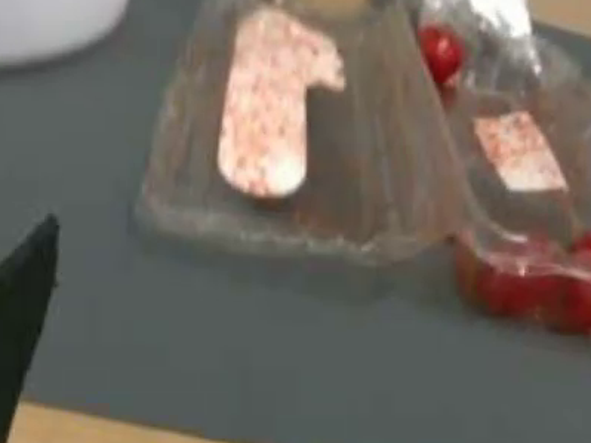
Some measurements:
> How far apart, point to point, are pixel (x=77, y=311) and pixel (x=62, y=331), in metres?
0.009 m
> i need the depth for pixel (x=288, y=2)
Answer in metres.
0.432 m
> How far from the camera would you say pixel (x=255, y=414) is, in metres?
0.207 m
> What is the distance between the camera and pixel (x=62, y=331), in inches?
8.3 in
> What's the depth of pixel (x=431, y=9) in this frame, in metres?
0.452 m
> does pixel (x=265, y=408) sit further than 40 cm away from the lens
No
